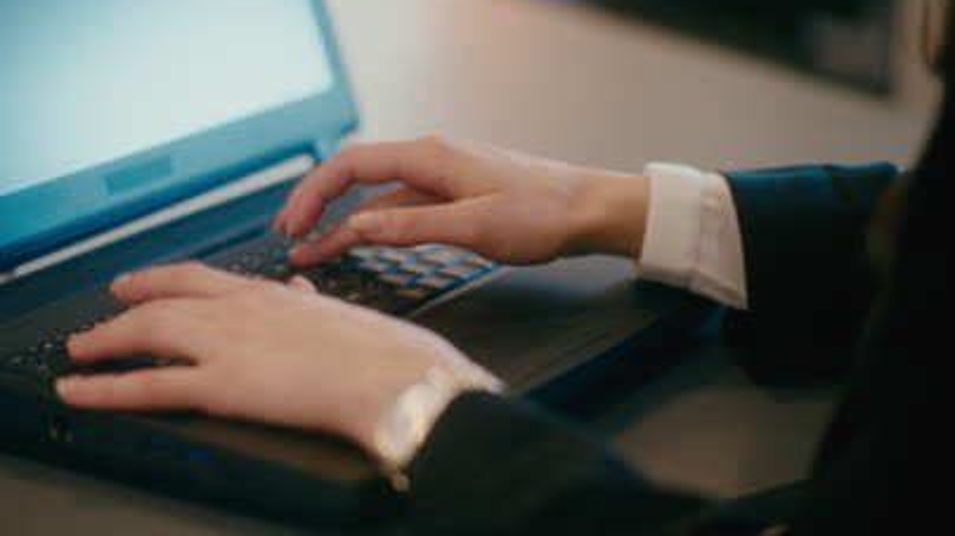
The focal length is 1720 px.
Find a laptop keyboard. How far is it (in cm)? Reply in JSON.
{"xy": [329, 279], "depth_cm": 76.8}
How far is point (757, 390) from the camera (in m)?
0.722
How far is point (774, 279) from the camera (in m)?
0.748
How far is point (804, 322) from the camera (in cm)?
73.7
